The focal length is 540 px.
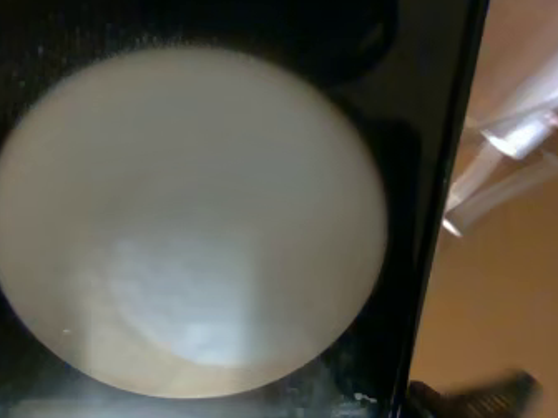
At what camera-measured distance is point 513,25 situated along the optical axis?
1.152 ft

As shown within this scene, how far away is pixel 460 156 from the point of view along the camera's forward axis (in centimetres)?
50.6

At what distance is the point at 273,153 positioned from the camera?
72 mm

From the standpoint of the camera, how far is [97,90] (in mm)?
66

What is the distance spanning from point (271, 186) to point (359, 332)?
0.093 ft

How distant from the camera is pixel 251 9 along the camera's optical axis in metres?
0.066

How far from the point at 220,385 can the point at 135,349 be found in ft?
0.049

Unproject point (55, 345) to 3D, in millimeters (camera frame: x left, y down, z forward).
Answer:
(34, 21, 78)

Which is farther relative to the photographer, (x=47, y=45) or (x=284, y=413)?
(x=284, y=413)

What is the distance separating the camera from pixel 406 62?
0.071 metres

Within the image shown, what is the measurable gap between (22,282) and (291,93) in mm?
46

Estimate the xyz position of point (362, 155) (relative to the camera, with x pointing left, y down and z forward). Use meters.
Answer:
(-0.011, -0.007, 0.075)

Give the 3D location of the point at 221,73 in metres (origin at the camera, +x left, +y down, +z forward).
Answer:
(0.007, -0.017, 0.068)

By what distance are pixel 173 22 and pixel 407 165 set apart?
0.036 m

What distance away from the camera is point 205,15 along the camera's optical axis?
65 mm

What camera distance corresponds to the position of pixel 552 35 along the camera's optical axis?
1.349ft

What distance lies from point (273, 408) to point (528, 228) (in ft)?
2.796

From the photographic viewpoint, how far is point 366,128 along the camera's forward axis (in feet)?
0.241

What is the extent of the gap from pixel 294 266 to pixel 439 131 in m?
0.026
